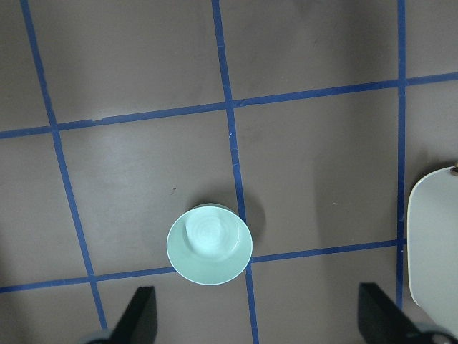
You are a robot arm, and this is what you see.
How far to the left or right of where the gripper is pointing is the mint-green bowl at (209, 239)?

4.7 cm left

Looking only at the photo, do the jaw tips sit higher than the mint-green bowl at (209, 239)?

No

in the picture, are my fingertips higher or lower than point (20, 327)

Higher

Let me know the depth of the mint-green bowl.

Approximately 50.3 cm

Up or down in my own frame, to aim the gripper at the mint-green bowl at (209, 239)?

Down

